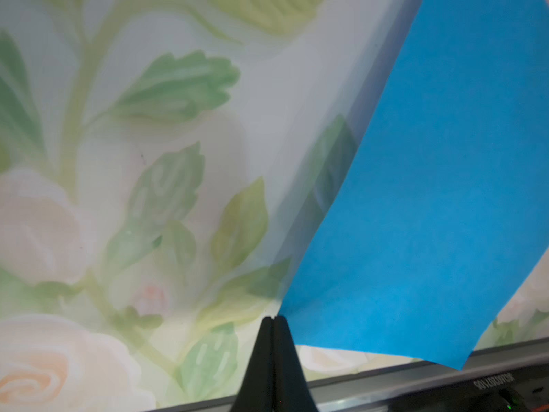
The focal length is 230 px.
Input: How far do you reckon pixel (97,161) is from pixel (527,123)? I need it in cm. Tell me briefly.
Output: Approximately 19.8 cm.
Input: distance from camera to pixel (389,19)? I need it in cm. Answer in a sentence.
Output: Pixel (389,19) sits about 9.0 cm away.
Input: In three-dimensional space, how far apart are pixel (306,31) and pixel (50,229)? I need it in cm. Tell me briefly.
Output: Best guess: 12.0 cm.
Input: What's the distance from my viewpoint to pixel (97,161)? I need it in cm. Answer in a sentence.
Output: It's 8.5 cm away.
Input: Give me the depth of pixel (50,229). I need it in cm. Tell me briefly.
Output: Estimated at 8.9 cm.
Input: i need the depth for pixel (527,123)
I need it in cm. Answer in a sentence.
Output: I'd estimate 11.5 cm.
